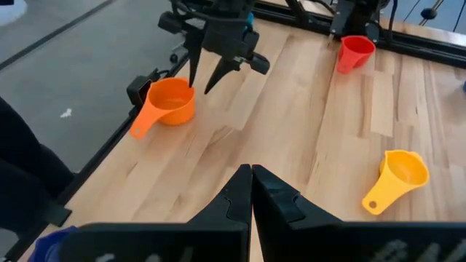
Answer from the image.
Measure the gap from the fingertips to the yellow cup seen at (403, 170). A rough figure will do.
The fingertips are 41 cm from the yellow cup seen at (403, 170).
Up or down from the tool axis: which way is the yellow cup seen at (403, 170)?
For pointing at the yellow cup seen at (403, 170), the required vertical shift in the gripper's frame is down.
